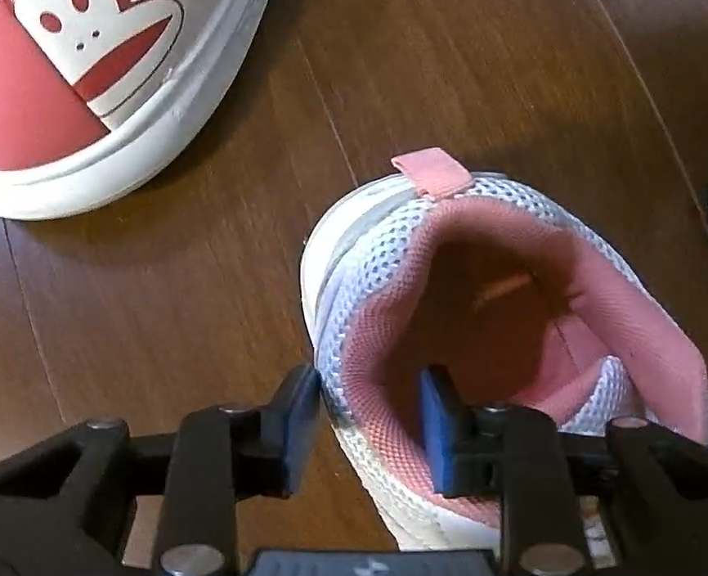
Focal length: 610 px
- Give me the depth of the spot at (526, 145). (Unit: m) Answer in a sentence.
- The spot at (526, 145) has a depth from the camera of 0.242 m.
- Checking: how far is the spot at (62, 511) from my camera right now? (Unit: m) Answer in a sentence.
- Measured from the camera, the spot at (62, 511) is 0.068 m away.
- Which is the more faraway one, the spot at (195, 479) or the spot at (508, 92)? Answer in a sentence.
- In this photo, of the spot at (195, 479) and the spot at (508, 92), the more distant one is the spot at (508, 92).
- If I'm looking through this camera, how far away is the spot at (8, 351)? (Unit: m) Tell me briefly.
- The depth of the spot at (8, 351) is 0.222 m.
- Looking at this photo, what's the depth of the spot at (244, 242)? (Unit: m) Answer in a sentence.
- The camera is separated from the spot at (244, 242) by 0.232 m.
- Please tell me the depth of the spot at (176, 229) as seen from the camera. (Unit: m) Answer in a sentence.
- As far as I can tell, the spot at (176, 229) is 0.230 m from the camera.
